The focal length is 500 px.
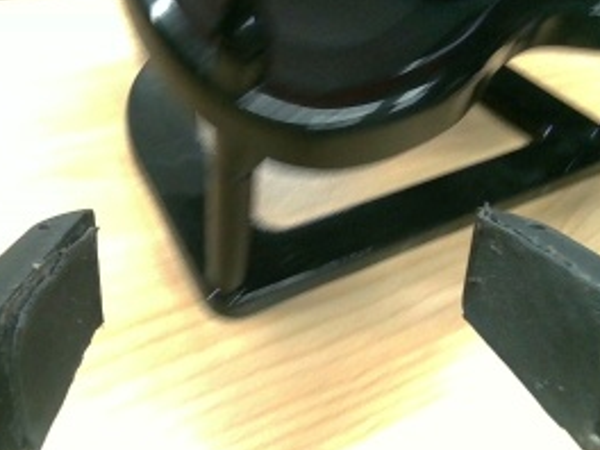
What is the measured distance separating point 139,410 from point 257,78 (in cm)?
12.7

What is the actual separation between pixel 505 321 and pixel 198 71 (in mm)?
94

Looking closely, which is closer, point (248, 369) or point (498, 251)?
point (498, 251)

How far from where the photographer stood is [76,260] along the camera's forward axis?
3.25 inches

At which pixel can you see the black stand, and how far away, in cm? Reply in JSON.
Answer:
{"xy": [382, 210], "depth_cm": 25.1}

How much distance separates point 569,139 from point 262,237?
19.8cm

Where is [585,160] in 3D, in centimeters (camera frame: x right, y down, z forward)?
(15.7, -3.6, 29.8)

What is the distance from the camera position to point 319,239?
0.230 metres

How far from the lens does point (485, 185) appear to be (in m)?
0.275

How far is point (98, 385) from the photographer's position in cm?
18.1

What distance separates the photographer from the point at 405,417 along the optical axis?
0.636 ft

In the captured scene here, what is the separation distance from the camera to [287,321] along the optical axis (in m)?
0.214

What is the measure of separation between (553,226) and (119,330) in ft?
0.735

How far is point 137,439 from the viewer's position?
17.1 cm

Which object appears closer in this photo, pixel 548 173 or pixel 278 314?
pixel 278 314

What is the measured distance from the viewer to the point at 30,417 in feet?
0.219

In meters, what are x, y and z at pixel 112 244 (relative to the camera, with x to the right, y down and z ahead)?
(-0.090, 0.009, 0.227)

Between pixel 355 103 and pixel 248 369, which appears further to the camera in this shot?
pixel 248 369
